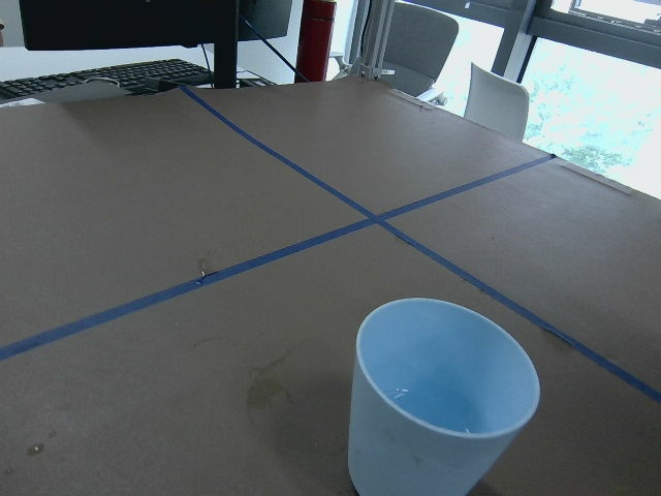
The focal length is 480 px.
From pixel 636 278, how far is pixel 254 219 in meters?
0.367

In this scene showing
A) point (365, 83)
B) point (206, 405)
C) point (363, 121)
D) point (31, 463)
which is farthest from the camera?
point (365, 83)

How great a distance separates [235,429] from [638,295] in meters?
0.377

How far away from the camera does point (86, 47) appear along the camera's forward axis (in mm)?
684

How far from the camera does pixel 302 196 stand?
1.599 feet

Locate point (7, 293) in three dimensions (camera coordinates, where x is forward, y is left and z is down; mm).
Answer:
(310, 211, 31)

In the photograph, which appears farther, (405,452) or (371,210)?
(371,210)

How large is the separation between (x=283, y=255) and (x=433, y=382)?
173mm

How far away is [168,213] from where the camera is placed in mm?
422

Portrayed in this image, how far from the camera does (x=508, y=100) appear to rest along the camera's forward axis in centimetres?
151.7

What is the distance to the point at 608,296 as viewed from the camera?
420 millimetres

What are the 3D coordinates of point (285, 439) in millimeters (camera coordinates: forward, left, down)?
(252, 24, 102)

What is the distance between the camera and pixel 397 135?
0.695 meters

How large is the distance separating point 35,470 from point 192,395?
79 millimetres

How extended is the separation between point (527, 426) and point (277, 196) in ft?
0.994

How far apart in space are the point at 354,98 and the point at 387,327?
0.637 metres

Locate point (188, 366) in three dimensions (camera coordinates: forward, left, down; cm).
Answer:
(28.3, 8.4, 7.1)

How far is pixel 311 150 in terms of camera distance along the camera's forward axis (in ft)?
1.951

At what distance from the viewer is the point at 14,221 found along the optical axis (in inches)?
14.80

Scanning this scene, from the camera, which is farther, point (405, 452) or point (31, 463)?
point (31, 463)

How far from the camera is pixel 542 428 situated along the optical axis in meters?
0.286

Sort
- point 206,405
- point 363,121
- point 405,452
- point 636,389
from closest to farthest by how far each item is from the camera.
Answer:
point 405,452 < point 206,405 < point 636,389 < point 363,121

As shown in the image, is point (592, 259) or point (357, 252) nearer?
point (357, 252)
